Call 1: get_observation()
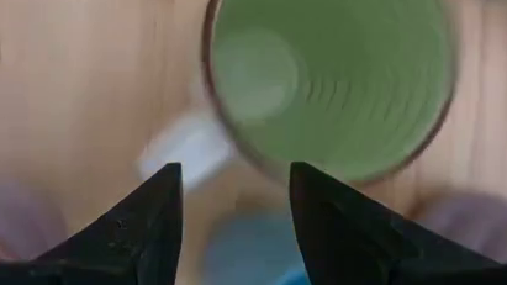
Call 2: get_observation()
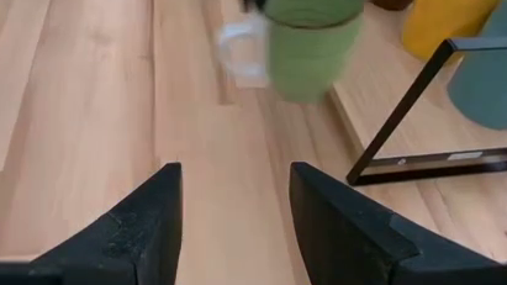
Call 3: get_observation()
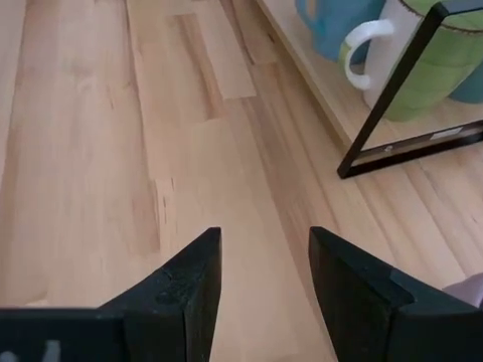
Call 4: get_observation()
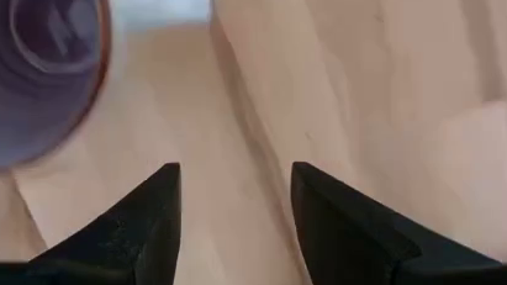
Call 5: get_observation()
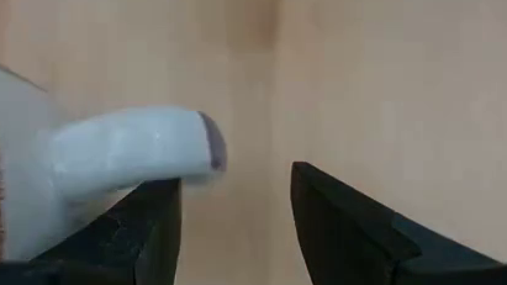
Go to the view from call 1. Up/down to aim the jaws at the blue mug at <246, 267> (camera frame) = down
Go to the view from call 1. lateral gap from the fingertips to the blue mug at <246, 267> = right: 0.7 cm
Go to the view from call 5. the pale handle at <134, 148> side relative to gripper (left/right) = left
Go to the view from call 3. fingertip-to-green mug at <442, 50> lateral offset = right: 13.6 cm
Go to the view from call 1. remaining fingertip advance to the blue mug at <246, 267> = 3.4 cm
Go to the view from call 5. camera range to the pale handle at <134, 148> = 7.6 cm
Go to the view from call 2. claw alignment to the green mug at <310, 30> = right: 6.7 cm and up: 0.7 cm
